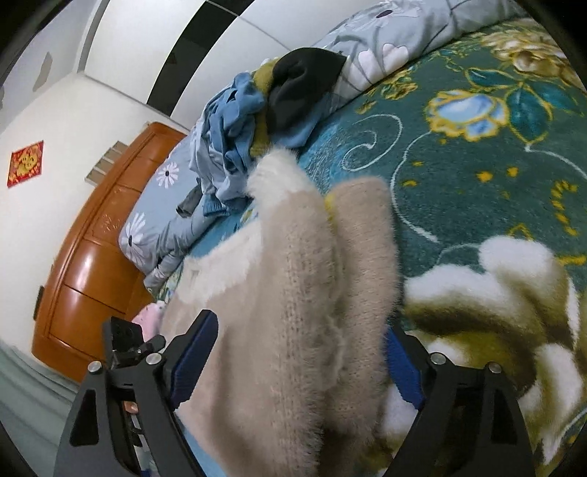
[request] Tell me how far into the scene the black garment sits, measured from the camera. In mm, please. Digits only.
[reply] 228
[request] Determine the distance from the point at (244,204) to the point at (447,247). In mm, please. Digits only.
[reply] 360
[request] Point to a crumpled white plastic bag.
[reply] not in the image
